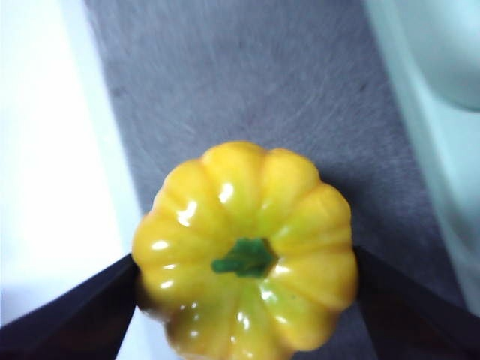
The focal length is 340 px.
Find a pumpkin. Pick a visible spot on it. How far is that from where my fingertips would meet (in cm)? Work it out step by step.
Where the fingertips would meet: pixel (248, 260), depth ≈ 12.3 cm
Pumpkin: pixel (247, 247), depth ≈ 9.8 cm
Forward = object depth - fingertip depth = 9.8 - 12.3 = -2.5 cm
Right of the fingertips ≈ 0.0 cm
Down from the fingertips ≈ -1.0 cm
Distance = sqrt(forward^2 + right^2 + down^2) = sqrt((-2.5)^2 + 0.0^2 + (-1.0)^2) = 2.7 cm
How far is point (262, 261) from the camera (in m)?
0.098
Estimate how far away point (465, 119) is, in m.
0.123
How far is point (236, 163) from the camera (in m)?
0.105
